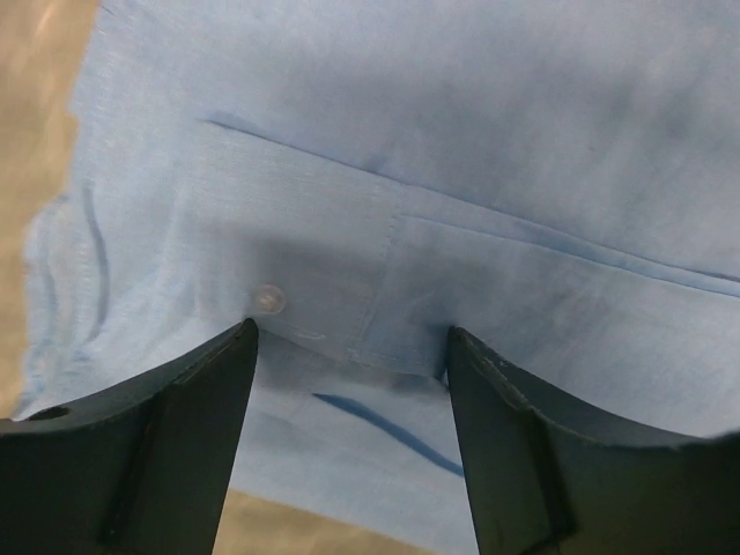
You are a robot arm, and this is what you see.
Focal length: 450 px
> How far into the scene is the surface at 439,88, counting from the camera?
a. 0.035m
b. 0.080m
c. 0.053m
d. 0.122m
d
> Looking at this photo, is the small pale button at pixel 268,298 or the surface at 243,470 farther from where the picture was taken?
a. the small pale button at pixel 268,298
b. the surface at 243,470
b
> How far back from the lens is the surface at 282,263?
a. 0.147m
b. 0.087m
a
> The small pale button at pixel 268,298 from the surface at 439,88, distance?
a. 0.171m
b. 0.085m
b
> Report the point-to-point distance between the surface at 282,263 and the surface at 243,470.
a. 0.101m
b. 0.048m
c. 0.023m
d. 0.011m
a
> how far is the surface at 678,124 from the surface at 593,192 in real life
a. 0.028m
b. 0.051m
a
